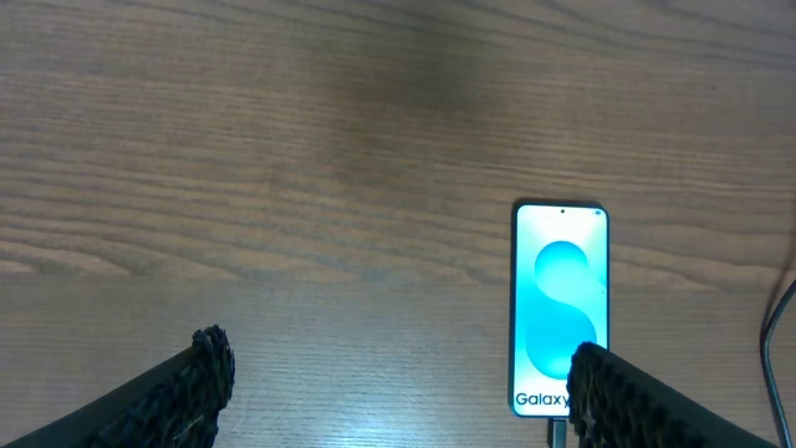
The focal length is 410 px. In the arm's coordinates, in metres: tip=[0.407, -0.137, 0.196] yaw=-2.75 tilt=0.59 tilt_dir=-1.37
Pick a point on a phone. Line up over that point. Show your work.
Phone: at (560, 228)
Where the gripper would land: (364, 303)
Offset right in the picture ~ 0.146 m
Offset up in the picture ~ 0.057 m
Picture right, in the arm's axes = (cos(yaw), sin(yaw)) = (cos(-2.75), sin(-2.75)) = (-0.924, -0.382)
Picture up, in the arm's axes = (-sin(yaw), cos(yaw)) = (0.382, -0.924)
Move = offset right * picture right + offset up * picture up = 0.146 * (-0.924, -0.382) + 0.057 * (0.382, -0.924) = (-0.113, -0.108) m
New position = tip + move = (0.407, -0.137) + (-0.113, -0.108) = (0.294, -0.245) m
Distance to move = sqrt((-0.113)**2 + (-0.108)**2) = 0.156 m
Lined up to begin with (within 0.02 m)? 0.156 >= 0.02, so no
